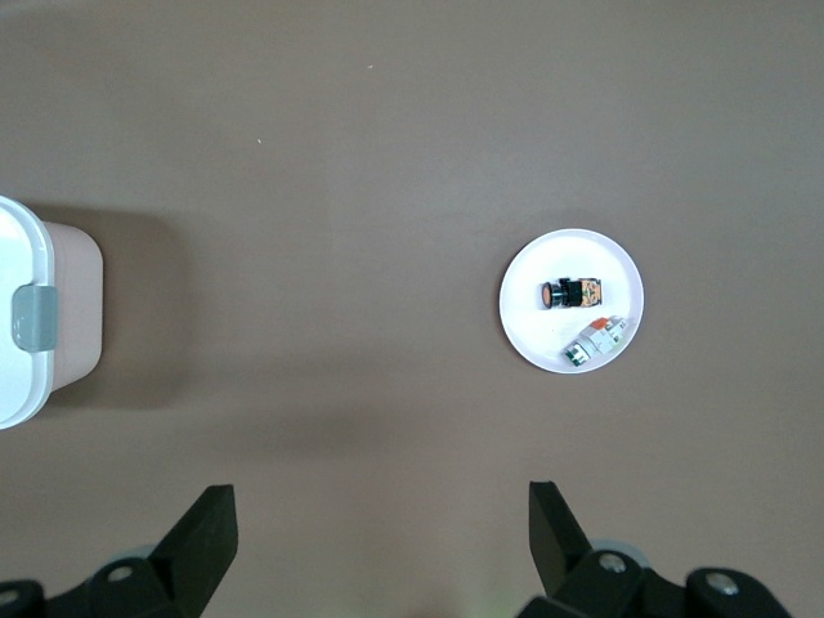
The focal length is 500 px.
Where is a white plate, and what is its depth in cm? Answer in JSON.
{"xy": [573, 254], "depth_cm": 64.1}
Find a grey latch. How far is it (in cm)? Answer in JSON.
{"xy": [35, 301], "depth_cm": 48.1}
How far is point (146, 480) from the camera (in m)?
0.665
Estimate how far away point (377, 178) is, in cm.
63.3
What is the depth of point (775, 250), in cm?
64.9
